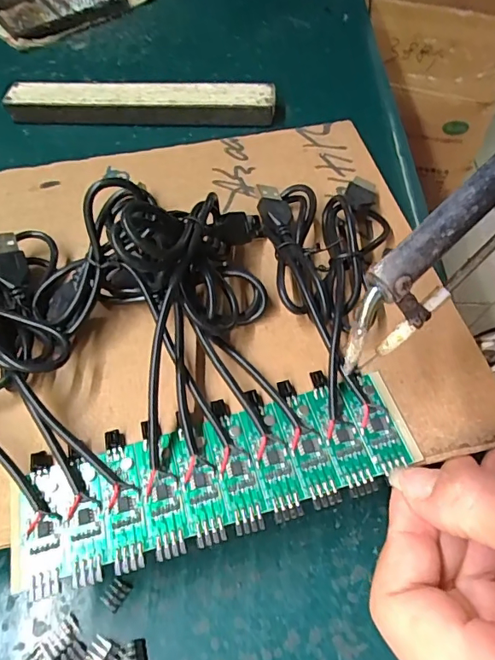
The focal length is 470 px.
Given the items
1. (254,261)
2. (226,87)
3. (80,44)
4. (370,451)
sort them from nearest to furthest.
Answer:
(370,451) → (254,261) → (226,87) → (80,44)

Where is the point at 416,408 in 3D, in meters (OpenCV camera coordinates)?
(0.064, 0.030, 0.180)

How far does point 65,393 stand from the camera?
19.2 cm

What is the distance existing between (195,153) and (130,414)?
0.168 meters

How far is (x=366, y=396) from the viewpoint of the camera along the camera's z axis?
0.593 ft

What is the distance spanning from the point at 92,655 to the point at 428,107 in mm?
1212

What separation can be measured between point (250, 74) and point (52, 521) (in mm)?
369

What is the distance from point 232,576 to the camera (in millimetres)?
182

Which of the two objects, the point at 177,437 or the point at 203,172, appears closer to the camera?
the point at 177,437

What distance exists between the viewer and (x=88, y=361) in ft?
0.652

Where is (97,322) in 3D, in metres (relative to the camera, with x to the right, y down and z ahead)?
(-0.066, -0.003, 0.210)

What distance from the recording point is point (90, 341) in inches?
8.08

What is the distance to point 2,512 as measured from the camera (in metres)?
0.165

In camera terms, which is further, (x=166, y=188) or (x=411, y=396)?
(x=166, y=188)

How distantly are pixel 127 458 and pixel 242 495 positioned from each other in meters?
0.044

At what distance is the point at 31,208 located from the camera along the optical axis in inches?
10.11

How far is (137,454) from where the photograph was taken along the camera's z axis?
0.174m

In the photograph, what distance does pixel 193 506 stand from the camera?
6.40 inches

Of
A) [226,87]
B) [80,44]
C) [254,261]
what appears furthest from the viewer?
[80,44]

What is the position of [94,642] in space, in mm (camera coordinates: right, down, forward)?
(-54, 111, 171)

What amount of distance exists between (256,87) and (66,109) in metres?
0.143

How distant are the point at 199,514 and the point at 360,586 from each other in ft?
0.227

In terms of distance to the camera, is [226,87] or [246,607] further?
[226,87]
